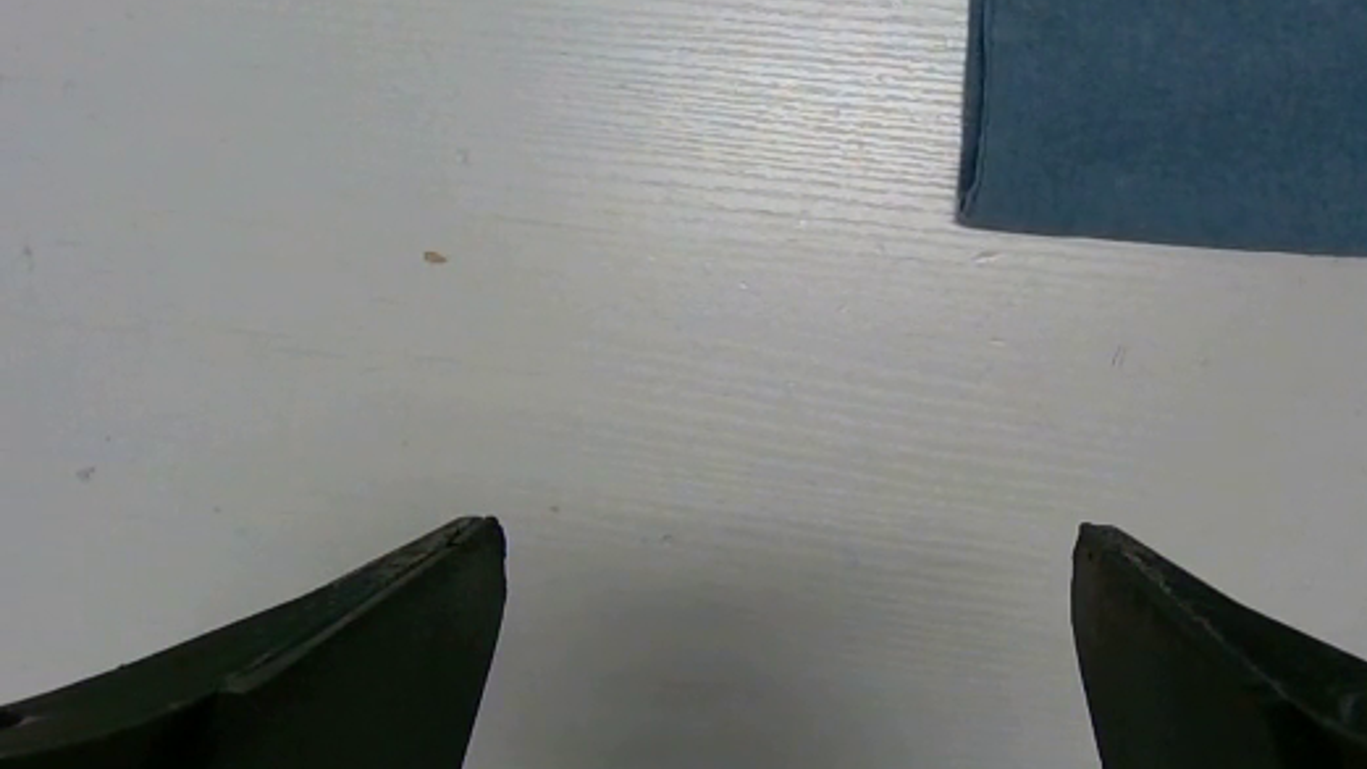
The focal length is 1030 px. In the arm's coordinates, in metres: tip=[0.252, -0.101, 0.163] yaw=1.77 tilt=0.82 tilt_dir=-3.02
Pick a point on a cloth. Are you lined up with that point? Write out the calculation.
Cloth: pixel (1286, 19)
Spot straight below the gripper: (766, 452)
Error right in the image: about 0.147 m
Error up in the image: about 0.123 m
Image right, in the arm's axes = (cos(yaw), sin(yaw)) = (cos(1.77), sin(1.77)) = (-0.198, 0.980)
Image up, in the arm's axes = (-sin(yaw), cos(yaw)) = (-0.980, -0.198)
Move = error right * image right + error up * image up = 0.147 * (-0.198, 0.980) + 0.123 * (-0.980, -0.198) = (-0.150, 0.120) m
Goal = tip + move = (0.252, -0.101) + (-0.150, 0.120) = (0.102, 0.019) m
Distance to move = sqrt((-0.150)^2 + 0.120^2) = 0.192 m
Lined up (within 0.02 m)? 0.192 >= 0.02, so no
